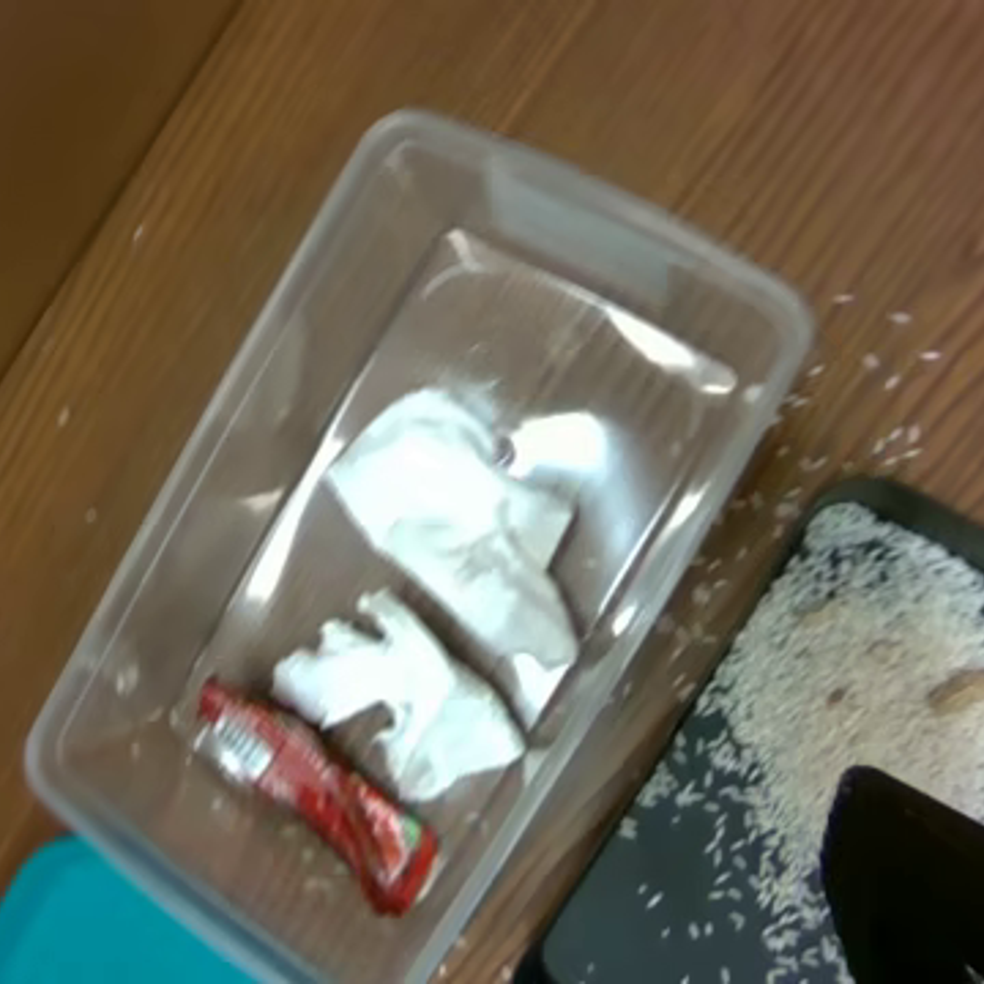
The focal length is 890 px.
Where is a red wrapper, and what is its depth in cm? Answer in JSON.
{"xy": [261, 747], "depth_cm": 42.3}
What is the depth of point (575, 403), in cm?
41.6
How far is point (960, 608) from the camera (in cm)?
36.4
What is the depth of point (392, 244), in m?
0.403
